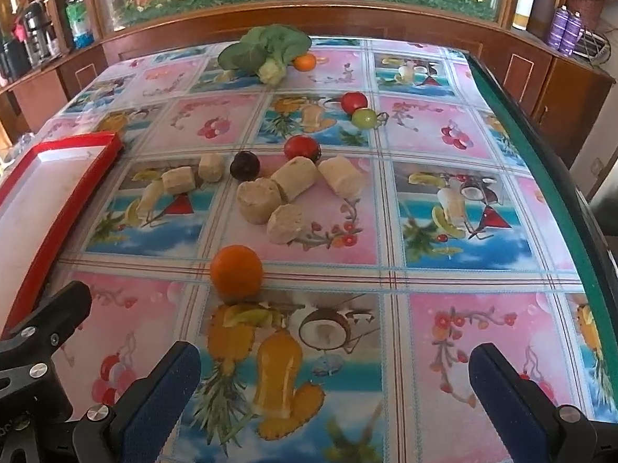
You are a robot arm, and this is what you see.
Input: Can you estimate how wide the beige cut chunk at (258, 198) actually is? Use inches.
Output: Approximately 1.4 in
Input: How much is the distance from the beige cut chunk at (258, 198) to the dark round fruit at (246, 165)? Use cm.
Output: Approximately 5.3 cm
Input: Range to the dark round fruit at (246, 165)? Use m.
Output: Approximately 0.274 m
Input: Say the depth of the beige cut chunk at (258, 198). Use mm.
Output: Approximately 240 mm
